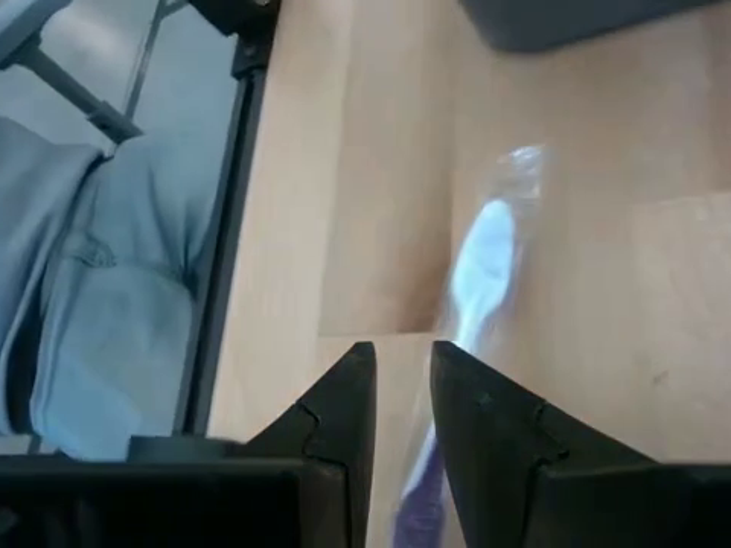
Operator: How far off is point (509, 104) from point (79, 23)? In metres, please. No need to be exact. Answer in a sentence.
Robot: Between point (79, 23) and point (509, 104), the distance is 3.13 m.
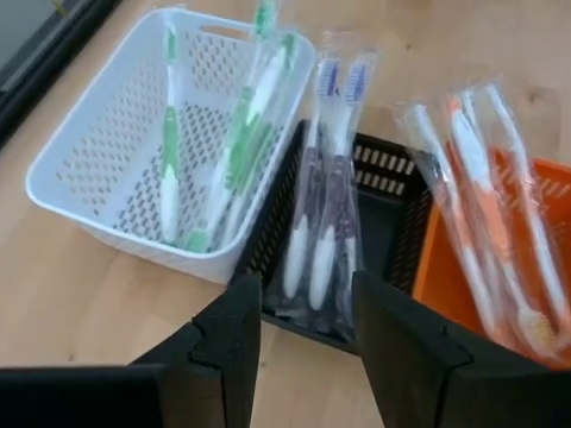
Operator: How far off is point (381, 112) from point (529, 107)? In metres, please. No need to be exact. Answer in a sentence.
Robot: Between point (529, 107) and point (381, 112), the distance is 0.14 m.
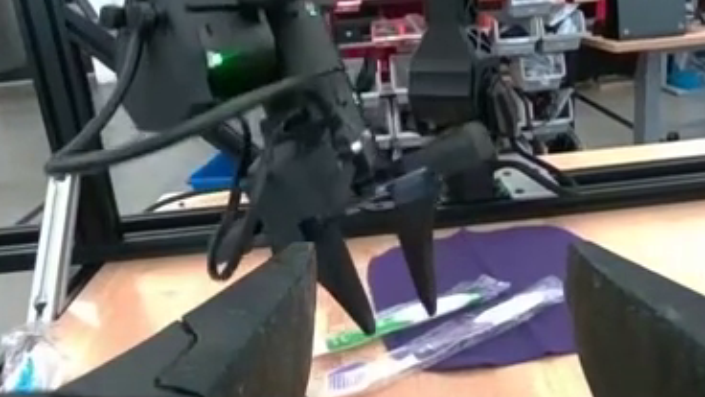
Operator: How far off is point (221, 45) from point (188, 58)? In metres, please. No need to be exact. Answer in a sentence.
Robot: Between point (188, 58) and point (221, 45), the distance is 0.02 m.
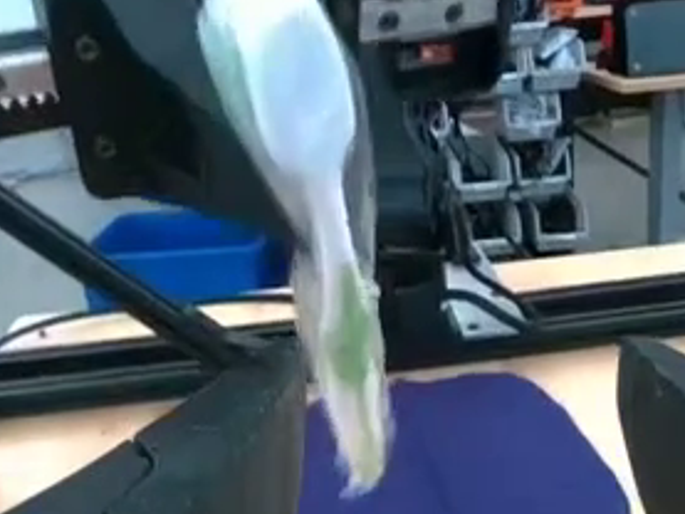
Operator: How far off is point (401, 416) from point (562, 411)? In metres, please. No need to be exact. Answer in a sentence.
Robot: Between point (562, 411) and point (401, 416), the distance is 0.11 m.
